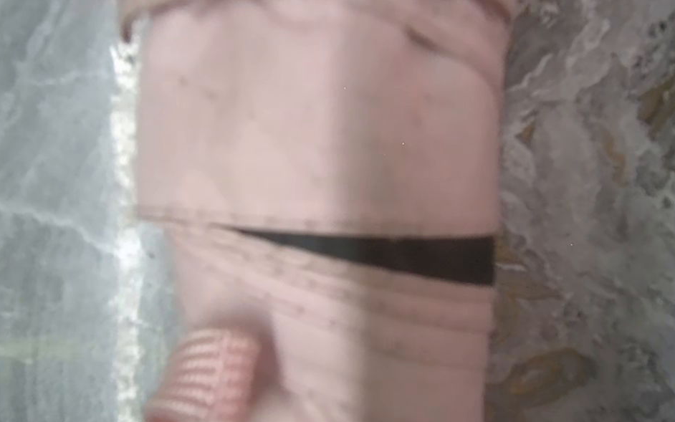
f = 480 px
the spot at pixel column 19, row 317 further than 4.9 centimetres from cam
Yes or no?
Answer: Yes.
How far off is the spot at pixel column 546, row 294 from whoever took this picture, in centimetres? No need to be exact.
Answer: 10 centimetres.
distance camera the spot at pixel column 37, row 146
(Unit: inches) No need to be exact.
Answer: 3 inches.
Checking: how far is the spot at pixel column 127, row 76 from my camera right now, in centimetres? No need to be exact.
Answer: 9 centimetres.
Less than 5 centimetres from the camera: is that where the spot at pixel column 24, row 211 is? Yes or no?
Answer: No.
